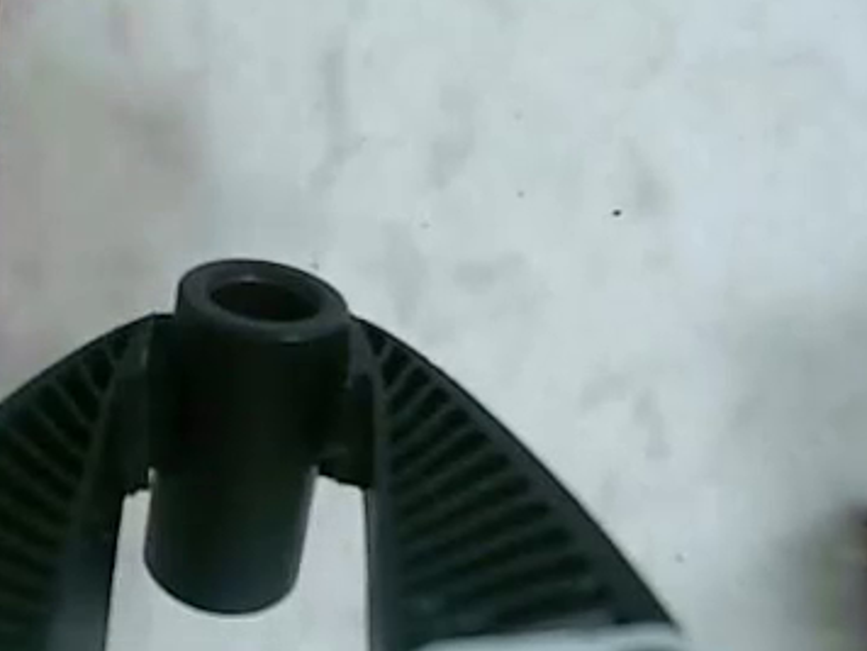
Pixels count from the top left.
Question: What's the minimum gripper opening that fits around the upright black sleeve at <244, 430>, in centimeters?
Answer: Edge to edge, the upright black sleeve at <244, 430> spans 2.0 centimeters.

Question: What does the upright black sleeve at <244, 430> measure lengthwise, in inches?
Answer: The longest visible dimension of the upright black sleeve at <244, 430> is 1.6 inches.

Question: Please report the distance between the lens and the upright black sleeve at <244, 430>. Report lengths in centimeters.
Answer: In this image, the depth of the upright black sleeve at <244, 430> is roughly 11.7 centimeters.

